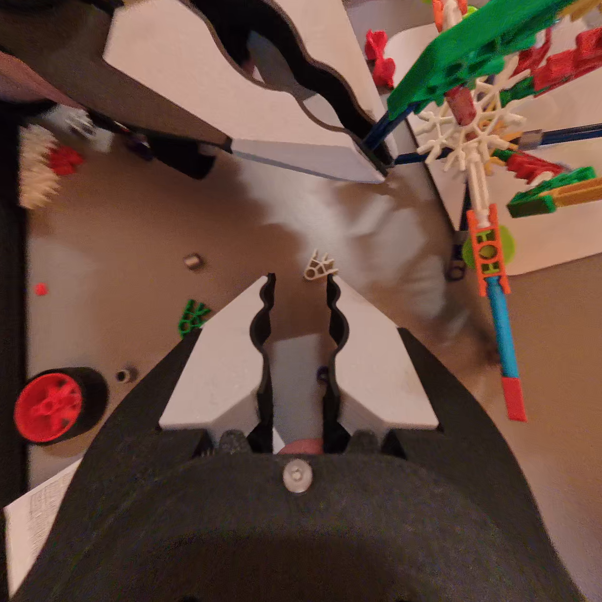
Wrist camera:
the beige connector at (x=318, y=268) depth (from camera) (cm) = 18
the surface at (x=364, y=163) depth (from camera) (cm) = 10
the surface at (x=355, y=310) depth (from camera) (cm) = 10
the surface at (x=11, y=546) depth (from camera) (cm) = 14
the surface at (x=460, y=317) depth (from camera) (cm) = 17
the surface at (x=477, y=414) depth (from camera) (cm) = 6
